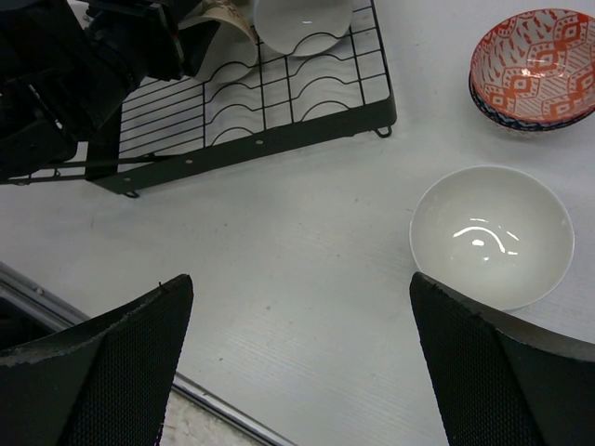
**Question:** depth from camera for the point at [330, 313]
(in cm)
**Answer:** 39.0 centimetres from the camera.

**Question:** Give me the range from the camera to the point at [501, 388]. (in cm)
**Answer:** It's about 8.1 centimetres away.

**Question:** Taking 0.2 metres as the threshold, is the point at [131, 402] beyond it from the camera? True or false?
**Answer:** false

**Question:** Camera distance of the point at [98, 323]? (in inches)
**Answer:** 3.7 inches, roughly.

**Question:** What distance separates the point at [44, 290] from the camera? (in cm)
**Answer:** It's about 52.4 centimetres away.

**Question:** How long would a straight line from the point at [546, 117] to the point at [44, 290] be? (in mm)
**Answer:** About 661 millimetres apart.

